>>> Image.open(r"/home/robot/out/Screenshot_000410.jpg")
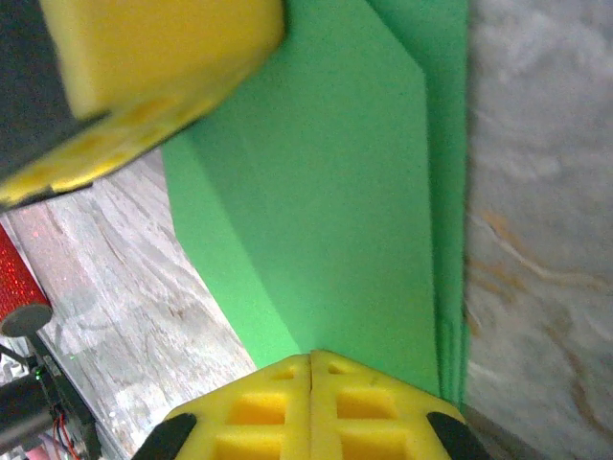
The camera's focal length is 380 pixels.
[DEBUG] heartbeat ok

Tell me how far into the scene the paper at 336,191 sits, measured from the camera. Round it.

3 inches

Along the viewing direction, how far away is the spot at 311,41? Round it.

3 inches

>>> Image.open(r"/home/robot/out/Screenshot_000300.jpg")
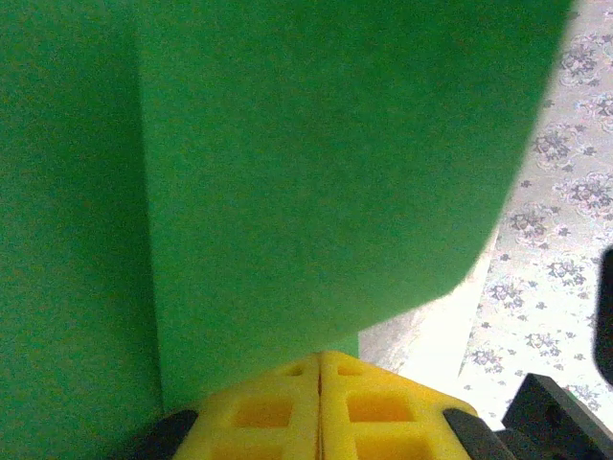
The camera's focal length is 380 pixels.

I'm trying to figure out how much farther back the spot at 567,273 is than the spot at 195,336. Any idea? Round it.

19 inches

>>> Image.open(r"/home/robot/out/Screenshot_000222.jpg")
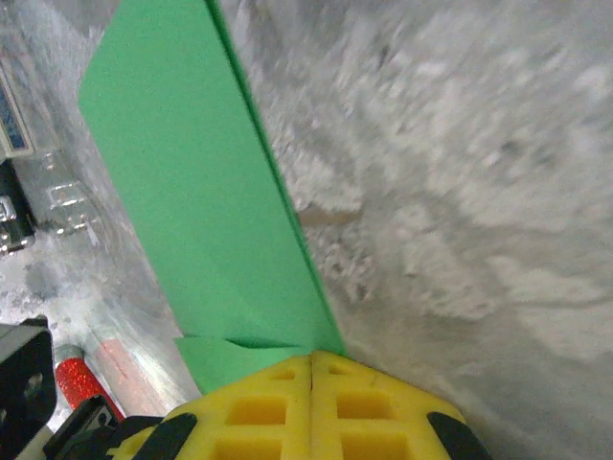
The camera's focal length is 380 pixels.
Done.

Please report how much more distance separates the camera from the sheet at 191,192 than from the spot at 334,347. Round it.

1 inch

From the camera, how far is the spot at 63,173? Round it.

9 inches

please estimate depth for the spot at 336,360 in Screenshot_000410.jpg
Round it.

3 inches

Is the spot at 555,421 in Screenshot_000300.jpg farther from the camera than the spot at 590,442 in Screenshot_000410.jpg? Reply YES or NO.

YES

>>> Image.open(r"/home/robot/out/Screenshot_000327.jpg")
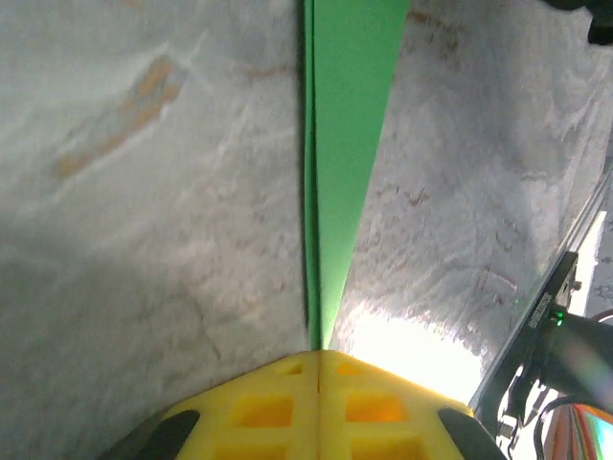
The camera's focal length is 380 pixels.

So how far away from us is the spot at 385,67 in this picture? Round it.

4 inches

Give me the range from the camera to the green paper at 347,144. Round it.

3 inches

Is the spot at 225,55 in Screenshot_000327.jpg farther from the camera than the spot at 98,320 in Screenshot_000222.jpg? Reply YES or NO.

NO

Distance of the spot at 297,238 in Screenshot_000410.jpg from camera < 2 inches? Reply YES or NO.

NO

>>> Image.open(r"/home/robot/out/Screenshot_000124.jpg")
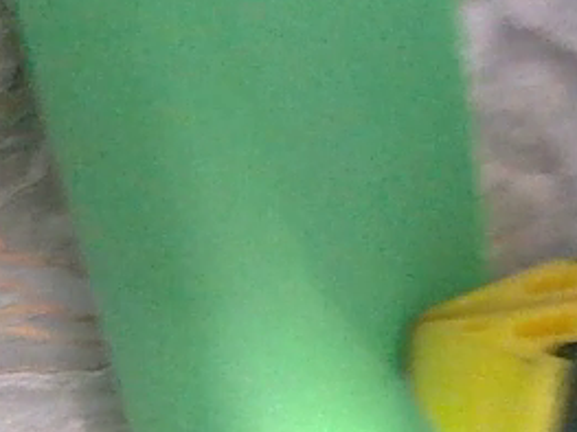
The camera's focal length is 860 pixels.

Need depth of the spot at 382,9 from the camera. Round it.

6 inches

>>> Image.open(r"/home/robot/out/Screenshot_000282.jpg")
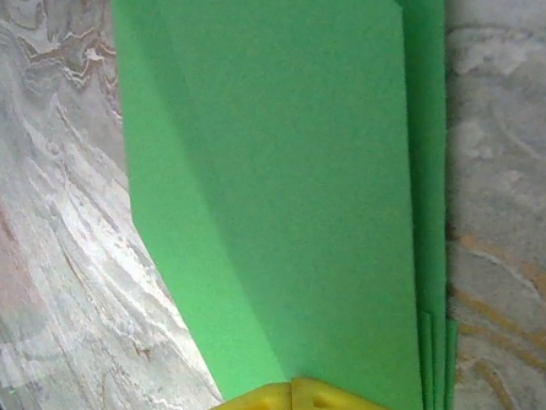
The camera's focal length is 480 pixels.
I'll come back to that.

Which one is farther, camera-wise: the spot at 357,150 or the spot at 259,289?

the spot at 259,289

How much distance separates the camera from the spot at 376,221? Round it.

3 inches

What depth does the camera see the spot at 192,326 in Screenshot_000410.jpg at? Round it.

6 inches

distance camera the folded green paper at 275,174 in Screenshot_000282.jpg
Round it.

3 inches

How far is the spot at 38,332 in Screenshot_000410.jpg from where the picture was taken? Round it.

17 inches

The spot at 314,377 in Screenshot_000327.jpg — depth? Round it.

3 inches

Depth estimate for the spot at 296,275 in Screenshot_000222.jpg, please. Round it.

3 inches

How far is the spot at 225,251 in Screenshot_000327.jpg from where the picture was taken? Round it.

3 inches

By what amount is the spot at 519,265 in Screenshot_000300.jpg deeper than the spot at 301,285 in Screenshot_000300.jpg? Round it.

20 inches

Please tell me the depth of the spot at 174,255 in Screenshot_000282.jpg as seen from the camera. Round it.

5 inches

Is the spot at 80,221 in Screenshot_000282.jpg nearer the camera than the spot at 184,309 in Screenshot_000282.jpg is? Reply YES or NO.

NO

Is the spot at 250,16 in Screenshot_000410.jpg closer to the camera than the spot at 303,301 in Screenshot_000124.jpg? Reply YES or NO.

YES

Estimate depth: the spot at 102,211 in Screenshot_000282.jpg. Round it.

6 inches

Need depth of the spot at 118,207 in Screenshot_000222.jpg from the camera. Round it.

7 inches

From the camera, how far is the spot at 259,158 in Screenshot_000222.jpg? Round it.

3 inches

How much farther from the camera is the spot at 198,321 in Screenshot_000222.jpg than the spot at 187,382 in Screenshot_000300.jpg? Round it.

3 inches

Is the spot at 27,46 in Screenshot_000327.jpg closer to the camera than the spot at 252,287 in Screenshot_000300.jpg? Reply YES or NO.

YES

